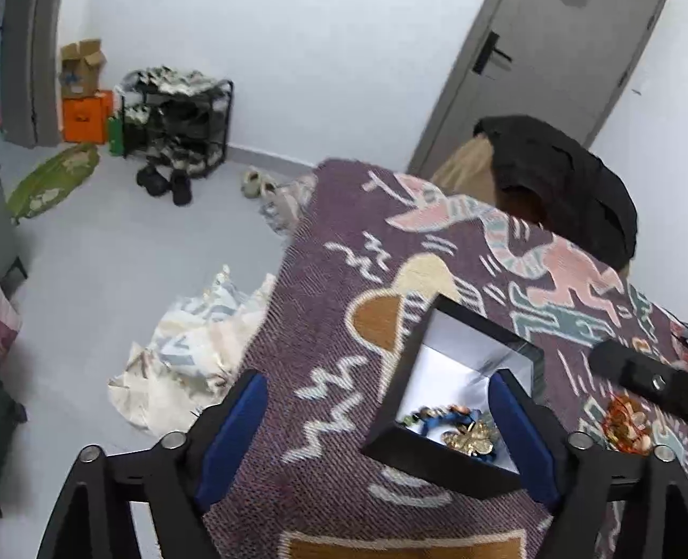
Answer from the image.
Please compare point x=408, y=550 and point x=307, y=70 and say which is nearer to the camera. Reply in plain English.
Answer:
Point x=408, y=550, I think.
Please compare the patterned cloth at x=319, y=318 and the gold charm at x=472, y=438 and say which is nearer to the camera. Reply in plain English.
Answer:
The gold charm, I think.
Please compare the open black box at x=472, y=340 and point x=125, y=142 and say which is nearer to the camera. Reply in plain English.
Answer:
The open black box at x=472, y=340, I think.
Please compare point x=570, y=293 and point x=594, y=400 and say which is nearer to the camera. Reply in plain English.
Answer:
Point x=594, y=400, I think.
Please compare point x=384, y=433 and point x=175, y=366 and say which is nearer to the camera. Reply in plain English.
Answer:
Point x=384, y=433, I think.
